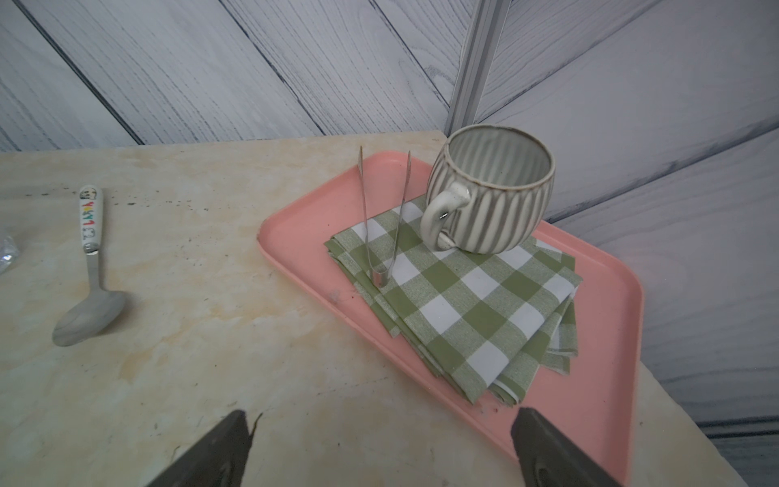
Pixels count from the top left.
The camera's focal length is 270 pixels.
Q1. What's the ribbed mug's width? Reply in plain English.
A1. I'd estimate 94 mm.

Q2. Distance between the green checked cloth at pixel (463,303) and the ribbed mug at pixel (491,190) please
Reply in plain English.
A2. It's about 80 mm.

